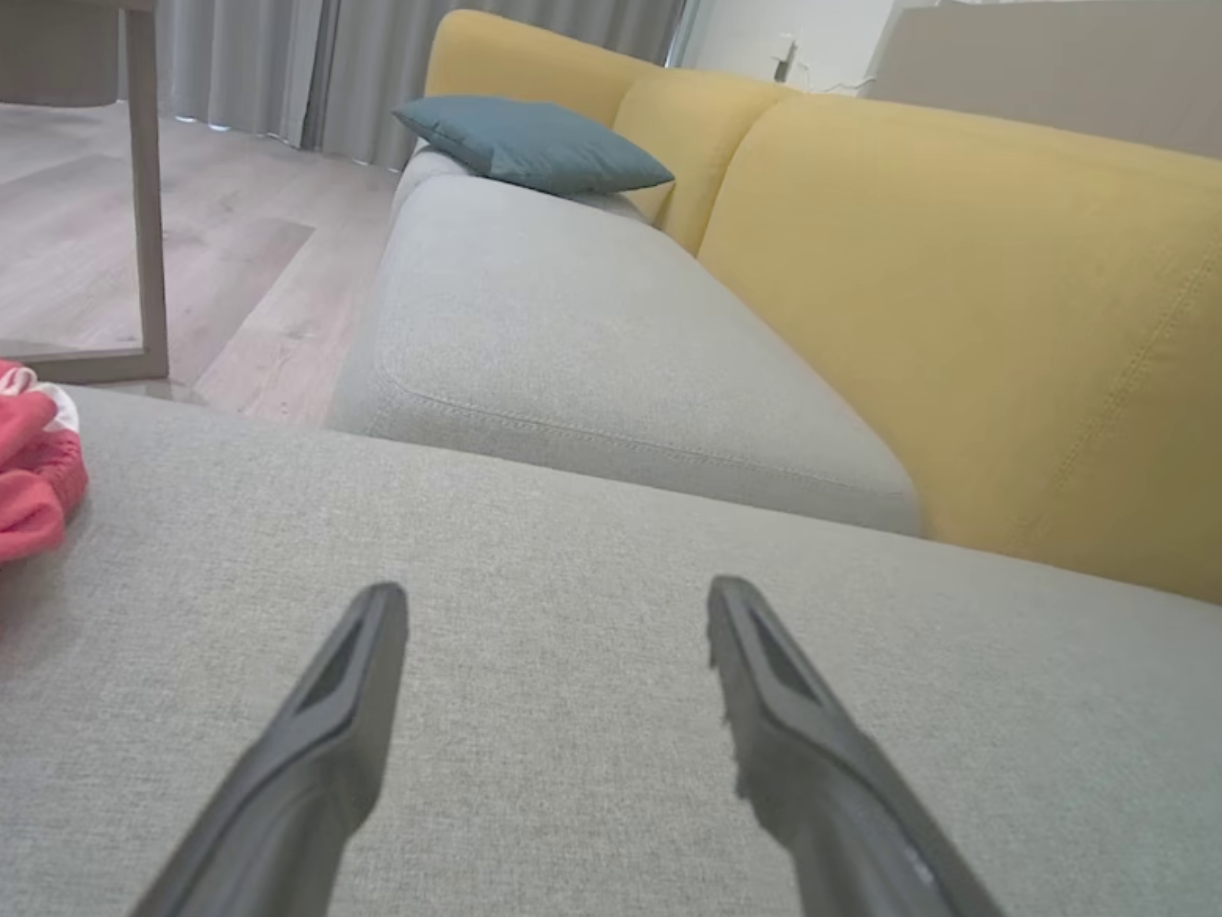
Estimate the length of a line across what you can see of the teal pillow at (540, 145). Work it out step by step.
True size ≈ 65.6 cm
Edge pixels: (397, 109), (671, 178)
Apparent size = √((671 − 397)² + (178 − 109)²) = 283 px
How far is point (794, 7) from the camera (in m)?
2.17
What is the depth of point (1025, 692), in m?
0.38
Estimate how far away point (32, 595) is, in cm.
27.4
